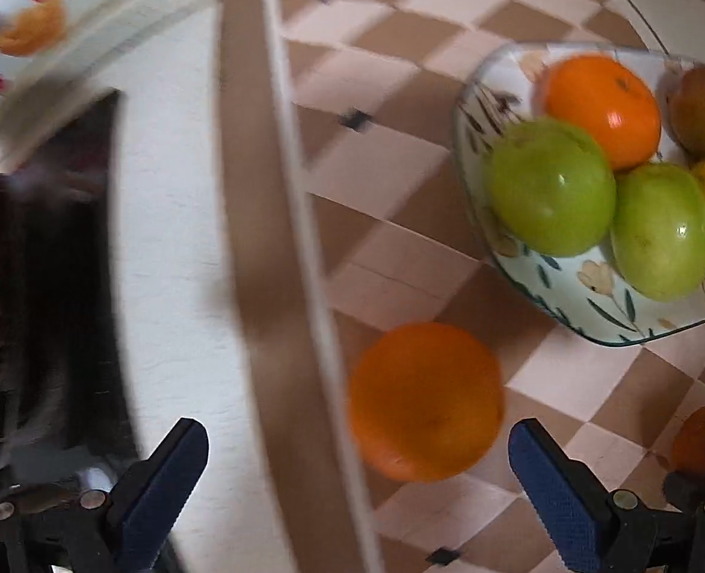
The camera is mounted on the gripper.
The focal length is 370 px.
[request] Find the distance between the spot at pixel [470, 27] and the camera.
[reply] 7.2 in.
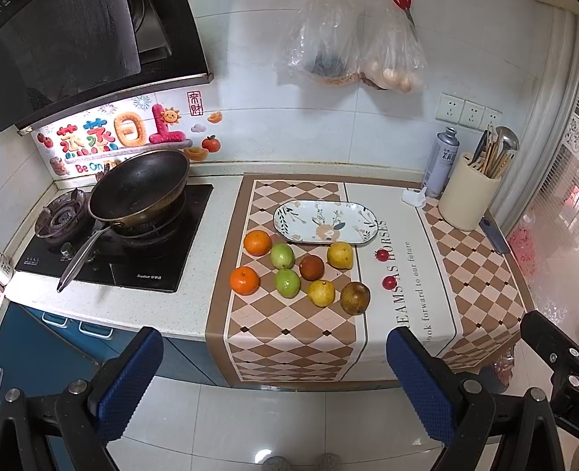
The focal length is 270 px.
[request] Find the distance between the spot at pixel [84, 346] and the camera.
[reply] 31.4 in.
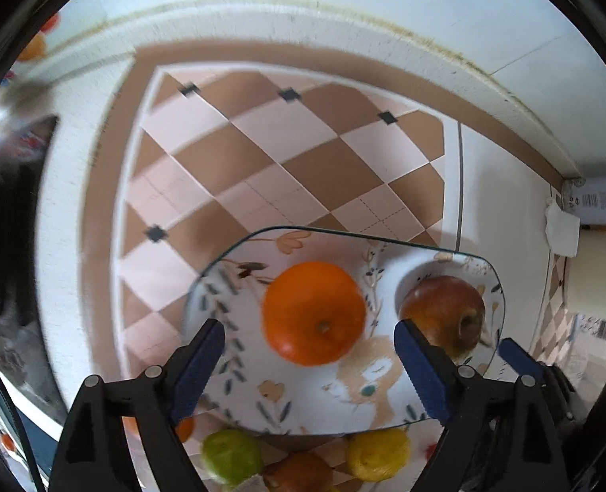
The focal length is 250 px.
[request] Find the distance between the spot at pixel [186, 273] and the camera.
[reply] 6.3 in.
